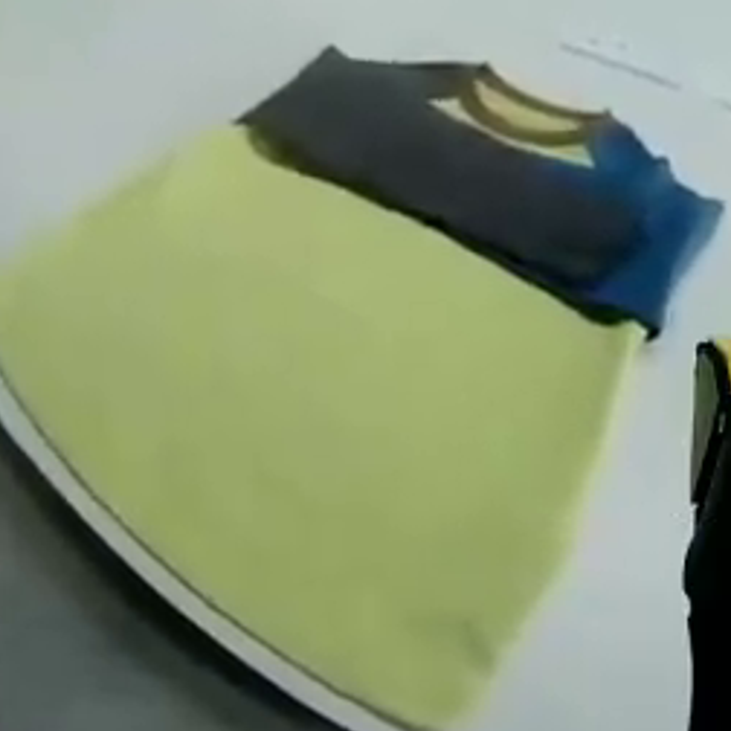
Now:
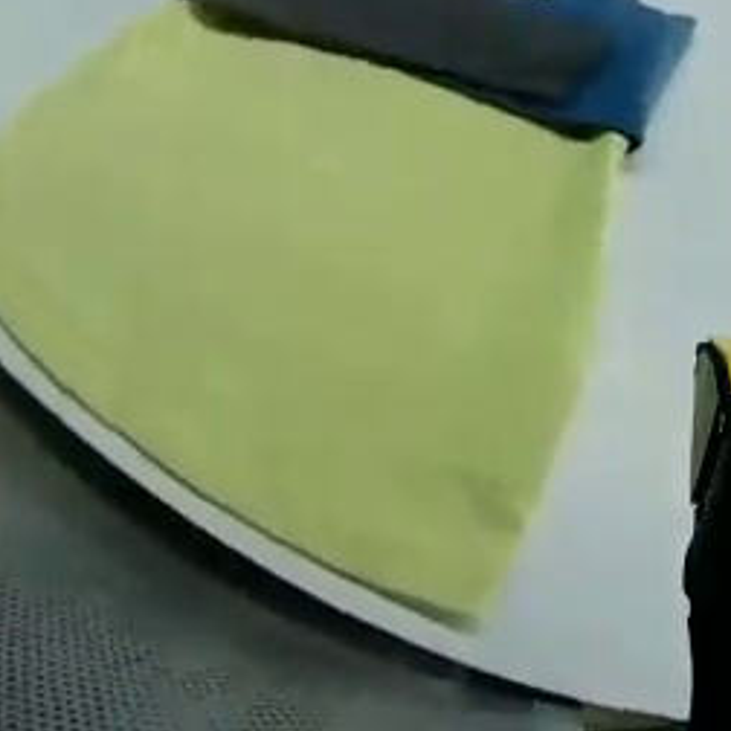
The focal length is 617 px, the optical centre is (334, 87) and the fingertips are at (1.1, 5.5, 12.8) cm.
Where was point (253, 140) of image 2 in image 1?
[294, 286]
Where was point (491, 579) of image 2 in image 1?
[462, 703]
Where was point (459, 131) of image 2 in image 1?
[489, 302]
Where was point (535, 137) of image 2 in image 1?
[559, 316]
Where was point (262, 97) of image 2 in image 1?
[304, 240]
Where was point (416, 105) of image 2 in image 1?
[451, 269]
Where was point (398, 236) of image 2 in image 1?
[422, 401]
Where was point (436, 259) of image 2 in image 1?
[454, 427]
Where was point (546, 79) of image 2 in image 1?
[579, 258]
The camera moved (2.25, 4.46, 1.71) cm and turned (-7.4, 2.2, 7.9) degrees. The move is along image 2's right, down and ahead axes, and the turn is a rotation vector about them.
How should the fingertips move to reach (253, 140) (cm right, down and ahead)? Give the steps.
In image 1: (294, 286)
Lens distortion: too large to triangulate
Depth by eye ≈ 34.4 cm
Right of the camera = (x − centre x) × depth ÷ focal length = (253 − 334) × 34.4 ÷ 617 = -4.5 cm
Down from the camera = (y − centre y) × depth ÷ focal length = (140 − 87) × 34.4 ÷ 617 = 3.0 cm
Offset = (right, down, depth) − fingertips = (-4.5, 3.0, 34.4) − (1.1, 5.5, 12.8) = (-5.6, -2.5, 21.6) cm
Between the fingers? no
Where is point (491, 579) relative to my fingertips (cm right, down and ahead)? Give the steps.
In image 1: (462, 703)
Lens distortion: too large to triangulate
Depth by eye ≈ 15.8 cm
Right of the camera ≈ 5.4 cm
Down from the camera ≈ 17.1 cm
Offset = (right, down, depth) − fingertips = (5.4, 17.1, 15.8) − (1.1, 5.5, 12.8) = (4.3, 11.6, 3.0) cm
Between the fingers? no
